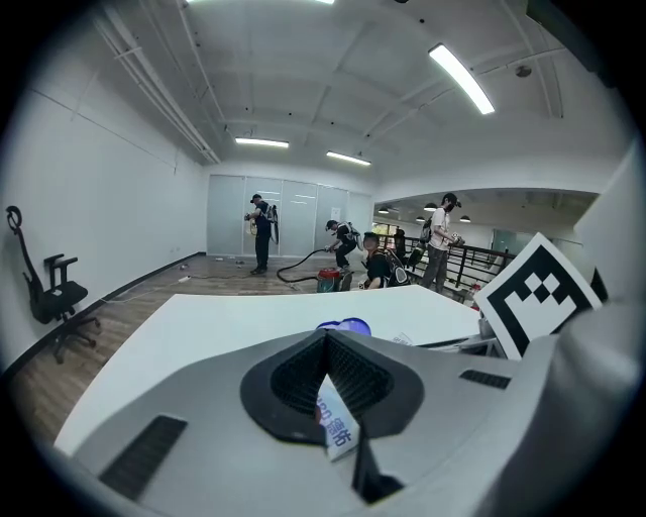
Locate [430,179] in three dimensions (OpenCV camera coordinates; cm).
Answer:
(254.7, -186.9, 296.5)

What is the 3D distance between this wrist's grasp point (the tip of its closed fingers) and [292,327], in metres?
0.23

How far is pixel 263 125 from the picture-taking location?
3.00 metres

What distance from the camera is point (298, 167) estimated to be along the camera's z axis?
4156 mm

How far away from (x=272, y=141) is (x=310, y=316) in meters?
3.74

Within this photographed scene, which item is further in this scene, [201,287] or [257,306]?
[201,287]

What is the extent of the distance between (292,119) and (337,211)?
2902mm

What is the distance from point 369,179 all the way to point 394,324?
18.323ft

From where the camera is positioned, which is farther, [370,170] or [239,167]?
[370,170]

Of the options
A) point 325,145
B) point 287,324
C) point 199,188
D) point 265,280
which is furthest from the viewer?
point 325,145

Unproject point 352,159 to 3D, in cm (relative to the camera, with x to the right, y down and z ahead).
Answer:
(72.3, -244.4, 336.5)

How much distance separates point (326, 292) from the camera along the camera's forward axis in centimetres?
190.2

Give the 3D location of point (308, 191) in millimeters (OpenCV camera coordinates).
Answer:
(-460, -2007, 4393)

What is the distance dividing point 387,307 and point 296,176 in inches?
184.06

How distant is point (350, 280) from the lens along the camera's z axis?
6.506 feet

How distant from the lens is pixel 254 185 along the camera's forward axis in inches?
154.16

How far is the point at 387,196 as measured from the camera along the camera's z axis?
14.760 feet

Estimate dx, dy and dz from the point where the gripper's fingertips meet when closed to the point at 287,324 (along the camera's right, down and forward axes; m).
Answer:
(-0.089, 0.096, 0.208)

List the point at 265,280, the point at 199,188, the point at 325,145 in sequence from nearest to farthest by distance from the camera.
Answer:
the point at 265,280 < the point at 199,188 < the point at 325,145

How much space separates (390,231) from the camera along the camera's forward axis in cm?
585.0

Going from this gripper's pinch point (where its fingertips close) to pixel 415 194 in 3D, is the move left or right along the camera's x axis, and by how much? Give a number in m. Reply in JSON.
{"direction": "right", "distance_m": 2.371}

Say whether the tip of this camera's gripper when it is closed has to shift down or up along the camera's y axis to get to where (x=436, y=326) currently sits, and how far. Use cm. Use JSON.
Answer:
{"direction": "down", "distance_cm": 12.7}

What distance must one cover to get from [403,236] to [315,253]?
8.568 feet

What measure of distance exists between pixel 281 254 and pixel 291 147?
10.785 ft

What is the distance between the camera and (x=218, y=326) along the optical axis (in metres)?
0.26

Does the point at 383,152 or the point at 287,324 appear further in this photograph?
the point at 383,152

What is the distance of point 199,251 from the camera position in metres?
3.61
